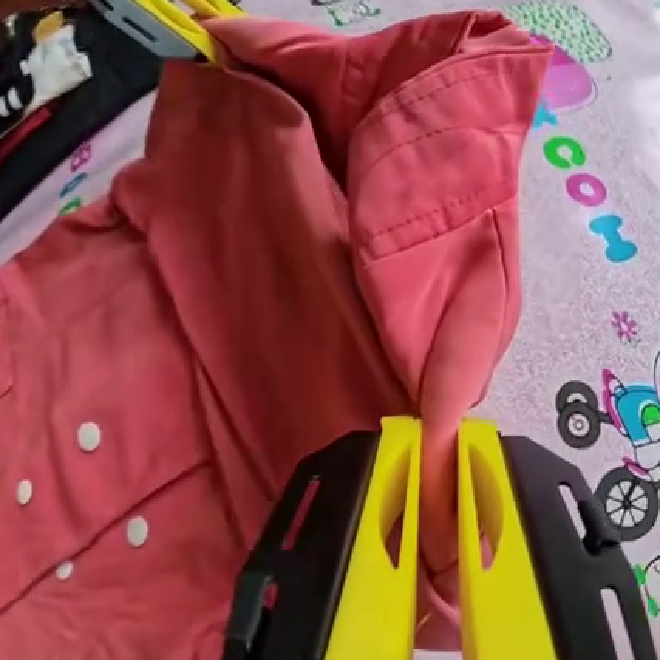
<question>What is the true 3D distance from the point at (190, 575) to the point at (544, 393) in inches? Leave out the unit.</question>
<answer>13</answer>
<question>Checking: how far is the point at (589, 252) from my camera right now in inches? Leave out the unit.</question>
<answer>13</answer>
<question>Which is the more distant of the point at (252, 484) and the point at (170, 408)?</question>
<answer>point at (170, 408)</answer>
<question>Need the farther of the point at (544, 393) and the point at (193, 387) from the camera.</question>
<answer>point at (193, 387)</answer>
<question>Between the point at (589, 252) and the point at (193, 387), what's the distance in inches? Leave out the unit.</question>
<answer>14</answer>
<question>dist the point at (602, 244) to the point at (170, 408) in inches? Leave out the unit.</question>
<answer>16</answer>
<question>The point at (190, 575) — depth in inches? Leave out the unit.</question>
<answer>13</answer>
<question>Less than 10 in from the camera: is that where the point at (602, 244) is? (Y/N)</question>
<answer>N</answer>
